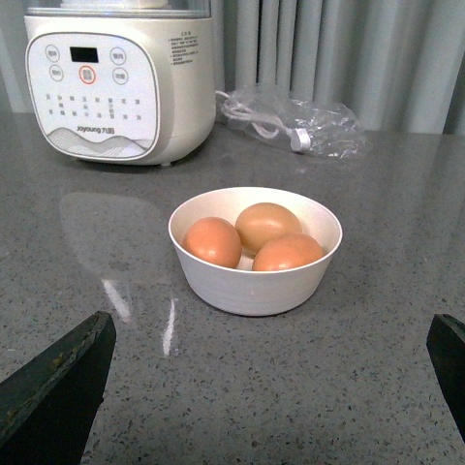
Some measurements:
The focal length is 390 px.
Operator: How far forward along the gripper's axis does the smooth orange-brown egg at (263, 222) sit relative to the gripper's fingertips? No need to be exact.
Robot: about 0.17 metres
Operator: How far forward along the gripper's axis does the white bowl at (242, 291) sit relative to the gripper's fingertips? No need to be exact.
Robot: about 0.11 metres
Operator: What direction, left or right, puts the gripper in line with the smooth orange-brown egg at (263, 222)?
Robot: right
